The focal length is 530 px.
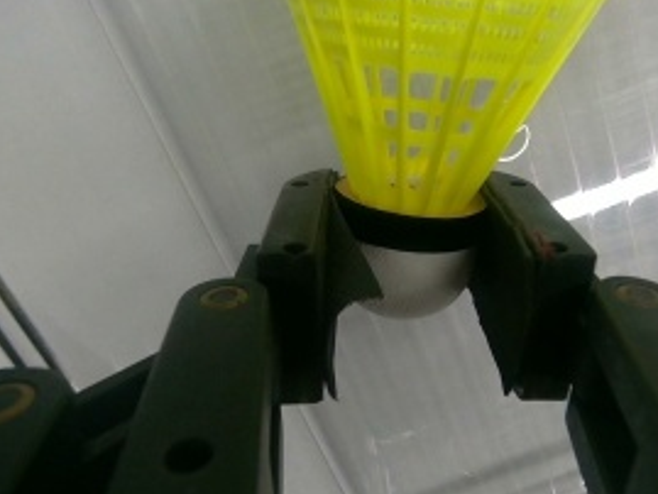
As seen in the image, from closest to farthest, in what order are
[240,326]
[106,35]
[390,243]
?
[240,326] → [390,243] → [106,35]

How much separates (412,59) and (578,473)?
0.145m

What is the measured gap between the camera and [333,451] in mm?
155

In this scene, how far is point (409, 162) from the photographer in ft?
0.295

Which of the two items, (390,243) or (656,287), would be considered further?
(390,243)

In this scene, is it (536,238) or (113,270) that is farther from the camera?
(113,270)

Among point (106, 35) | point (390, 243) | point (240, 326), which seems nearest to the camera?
point (240, 326)

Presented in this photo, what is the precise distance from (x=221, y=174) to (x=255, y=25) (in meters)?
0.035

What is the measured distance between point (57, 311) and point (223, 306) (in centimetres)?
8.5

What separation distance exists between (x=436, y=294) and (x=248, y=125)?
0.060m

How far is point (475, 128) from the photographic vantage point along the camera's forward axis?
0.085m

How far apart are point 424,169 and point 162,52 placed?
69mm

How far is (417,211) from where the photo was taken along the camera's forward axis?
9.5 cm

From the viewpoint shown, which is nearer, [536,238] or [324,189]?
[536,238]

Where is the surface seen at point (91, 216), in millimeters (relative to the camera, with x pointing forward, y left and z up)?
(133, 57, 7)

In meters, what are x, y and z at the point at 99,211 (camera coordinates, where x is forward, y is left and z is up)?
(0.133, 0.055, 0.009)

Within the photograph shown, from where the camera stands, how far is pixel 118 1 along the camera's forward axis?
118mm

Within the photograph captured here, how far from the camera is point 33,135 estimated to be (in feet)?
0.417

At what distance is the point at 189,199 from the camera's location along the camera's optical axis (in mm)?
132

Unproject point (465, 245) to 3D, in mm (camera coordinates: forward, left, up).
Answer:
(99, -26, 0)

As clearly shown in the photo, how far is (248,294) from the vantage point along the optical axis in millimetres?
78

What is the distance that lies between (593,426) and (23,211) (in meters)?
0.130

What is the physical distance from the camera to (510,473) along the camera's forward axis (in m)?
0.160
